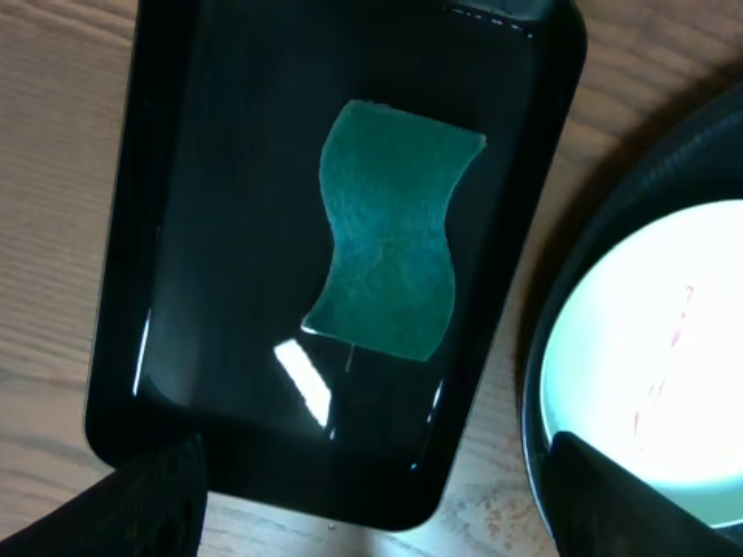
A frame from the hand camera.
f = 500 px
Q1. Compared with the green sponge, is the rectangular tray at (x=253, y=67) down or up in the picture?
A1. up

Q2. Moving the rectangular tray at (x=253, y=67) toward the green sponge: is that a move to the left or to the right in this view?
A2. right

